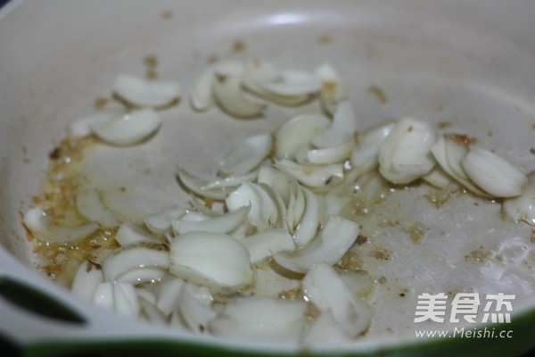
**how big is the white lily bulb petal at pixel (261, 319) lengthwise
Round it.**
Around 0.03 m long.

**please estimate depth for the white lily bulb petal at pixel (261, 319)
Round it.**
It's roughly 0.40 m from the lens.

